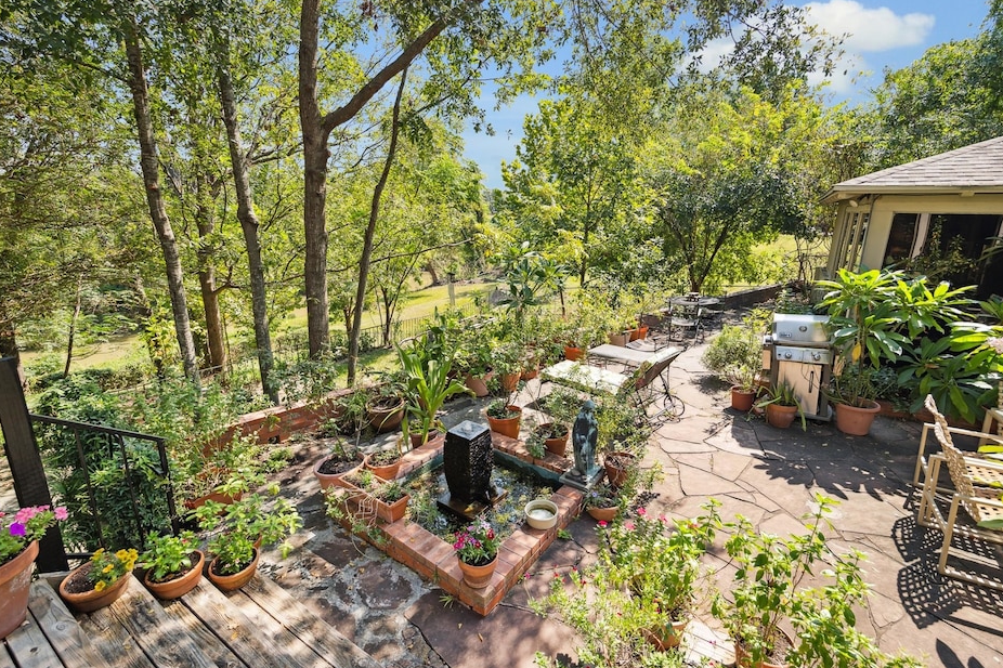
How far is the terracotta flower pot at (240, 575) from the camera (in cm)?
264.5
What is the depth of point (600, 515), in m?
3.477
